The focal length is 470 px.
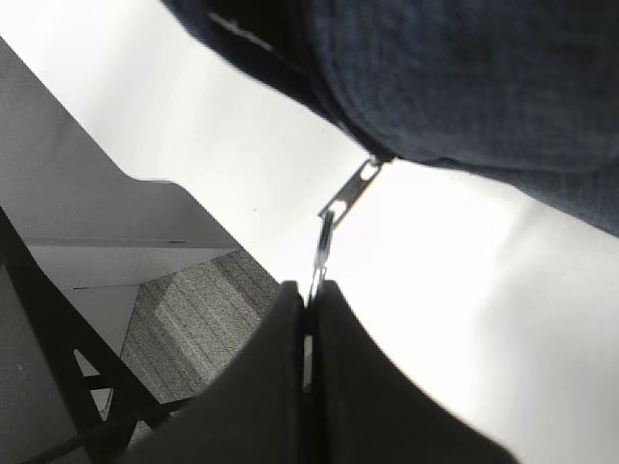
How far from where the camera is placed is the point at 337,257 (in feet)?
0.775

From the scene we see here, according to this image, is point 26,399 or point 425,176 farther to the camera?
point 26,399

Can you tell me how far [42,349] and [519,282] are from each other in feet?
1.094

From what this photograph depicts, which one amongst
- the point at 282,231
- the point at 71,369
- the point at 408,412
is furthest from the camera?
the point at 71,369

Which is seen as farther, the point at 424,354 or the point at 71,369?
the point at 71,369

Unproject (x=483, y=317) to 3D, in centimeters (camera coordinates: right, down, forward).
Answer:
(6.9, 4.2, 19.4)

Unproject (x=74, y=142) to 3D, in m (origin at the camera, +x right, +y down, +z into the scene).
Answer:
(-0.353, -0.107, 0.712)

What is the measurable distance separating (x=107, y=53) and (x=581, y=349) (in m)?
0.372

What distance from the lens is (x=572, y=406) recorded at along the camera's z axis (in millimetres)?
174

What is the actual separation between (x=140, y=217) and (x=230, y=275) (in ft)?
1.193

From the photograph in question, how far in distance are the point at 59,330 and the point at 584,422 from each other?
1.155ft

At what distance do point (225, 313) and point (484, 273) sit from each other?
3.498 feet

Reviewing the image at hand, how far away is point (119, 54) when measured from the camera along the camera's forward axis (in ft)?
1.202

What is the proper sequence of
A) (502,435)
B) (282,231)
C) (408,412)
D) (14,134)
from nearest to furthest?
(408,412), (502,435), (282,231), (14,134)

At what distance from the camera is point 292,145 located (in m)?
0.258

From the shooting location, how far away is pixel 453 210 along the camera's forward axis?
0.204 meters

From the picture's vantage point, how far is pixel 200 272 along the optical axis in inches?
49.65

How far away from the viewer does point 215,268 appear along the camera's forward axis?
122.8cm

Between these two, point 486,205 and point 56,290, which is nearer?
point 486,205

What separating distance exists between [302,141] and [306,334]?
0.167 meters

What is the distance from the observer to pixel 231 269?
1195mm

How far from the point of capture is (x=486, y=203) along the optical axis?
19.6 cm

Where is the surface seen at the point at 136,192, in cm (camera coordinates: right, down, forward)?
(-30.9, -3.8, 84.1)
